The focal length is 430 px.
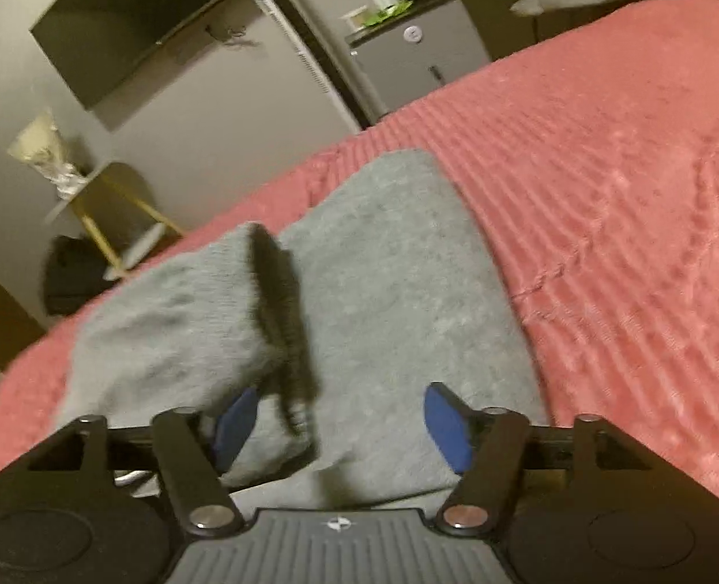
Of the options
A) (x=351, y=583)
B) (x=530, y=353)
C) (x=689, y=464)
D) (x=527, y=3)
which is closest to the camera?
(x=351, y=583)

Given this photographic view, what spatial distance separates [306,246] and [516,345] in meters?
0.184

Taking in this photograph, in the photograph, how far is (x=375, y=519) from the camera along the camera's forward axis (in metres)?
0.058

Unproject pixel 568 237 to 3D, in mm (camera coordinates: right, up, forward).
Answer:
(125, 32, 233)

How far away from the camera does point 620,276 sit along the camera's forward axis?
0.198 metres

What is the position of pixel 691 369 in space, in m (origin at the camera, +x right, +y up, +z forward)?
(0.147, -0.034, 0.146)

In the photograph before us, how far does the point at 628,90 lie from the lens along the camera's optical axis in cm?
30.9

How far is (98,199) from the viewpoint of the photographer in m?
1.963

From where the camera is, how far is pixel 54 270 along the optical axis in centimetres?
180.1

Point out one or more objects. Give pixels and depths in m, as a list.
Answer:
- yellow-legged side table [104,210]: 2.008 m
- dark bag [69,274]: 1.803 m
- wall television [138,20]: 1.433 m
- tall tower fan [300,37]: 1.401 m
- pants [392,268]: 0.256 m
- grey cabinet [421,49]: 1.313 m

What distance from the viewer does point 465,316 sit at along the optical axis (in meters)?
0.208

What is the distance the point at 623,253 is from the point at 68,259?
231.6 centimetres

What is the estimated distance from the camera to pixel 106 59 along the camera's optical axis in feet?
4.963

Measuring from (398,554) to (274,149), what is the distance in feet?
6.830

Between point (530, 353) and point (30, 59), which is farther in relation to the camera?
point (30, 59)

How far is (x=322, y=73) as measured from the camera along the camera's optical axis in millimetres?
1494

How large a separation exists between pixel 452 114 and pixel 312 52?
1.244 m
